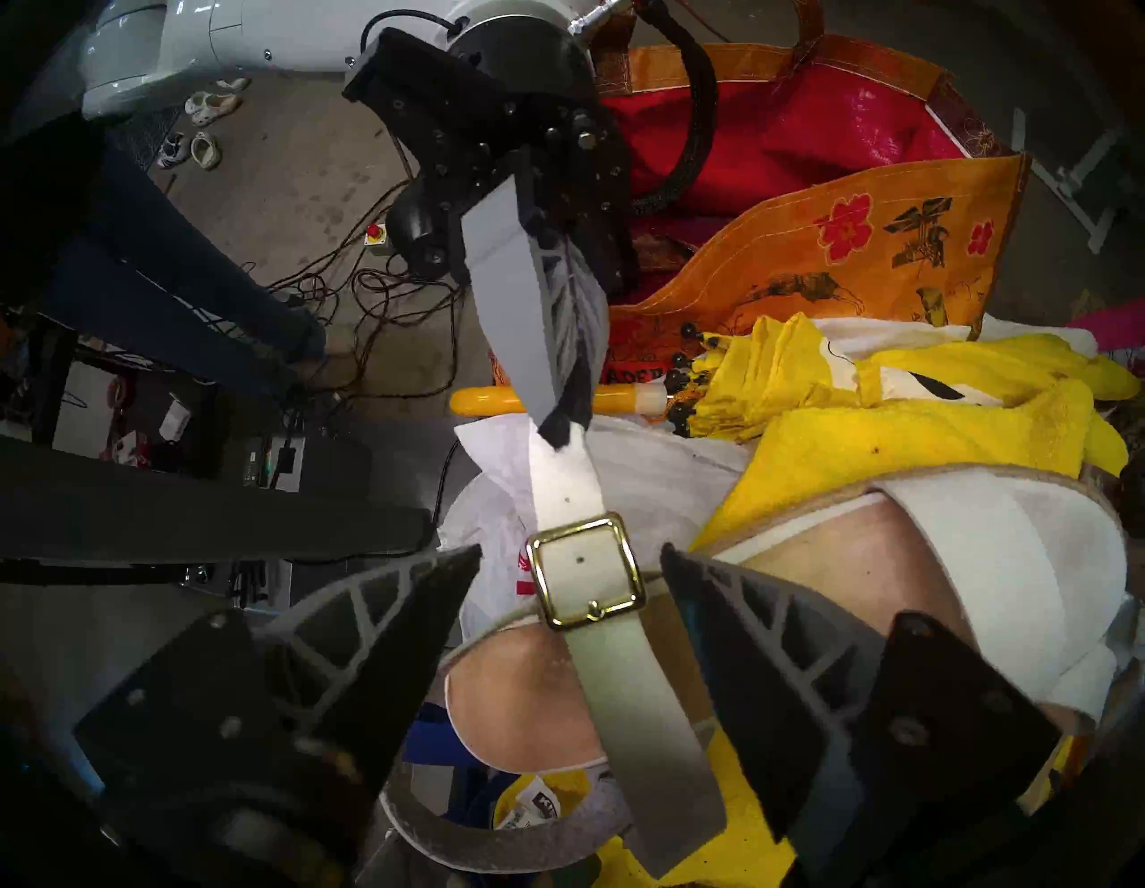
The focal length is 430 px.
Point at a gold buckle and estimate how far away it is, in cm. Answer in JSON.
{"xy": [598, 612], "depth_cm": 11.4}
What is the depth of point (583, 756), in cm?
13.8
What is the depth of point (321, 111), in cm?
157.6
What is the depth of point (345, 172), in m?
1.456
